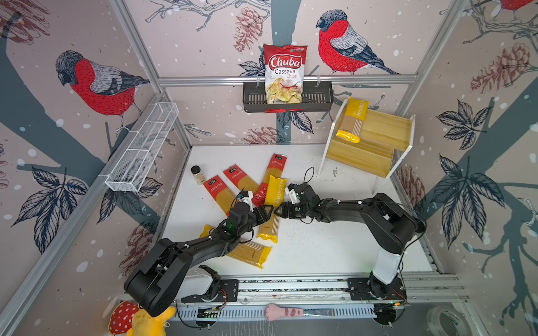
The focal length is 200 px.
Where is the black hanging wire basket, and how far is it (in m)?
(317, 96), 0.962 m
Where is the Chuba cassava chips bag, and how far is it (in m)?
(283, 79), 0.878 m
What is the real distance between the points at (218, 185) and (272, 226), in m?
0.35
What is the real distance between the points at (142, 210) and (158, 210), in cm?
11.6
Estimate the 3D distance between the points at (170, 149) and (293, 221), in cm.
76.3
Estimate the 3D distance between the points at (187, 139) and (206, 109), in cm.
25.5
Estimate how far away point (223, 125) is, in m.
1.18
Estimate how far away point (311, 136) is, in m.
1.25
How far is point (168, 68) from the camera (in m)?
0.93
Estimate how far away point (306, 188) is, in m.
0.75
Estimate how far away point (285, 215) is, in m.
0.84
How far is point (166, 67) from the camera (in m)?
0.92
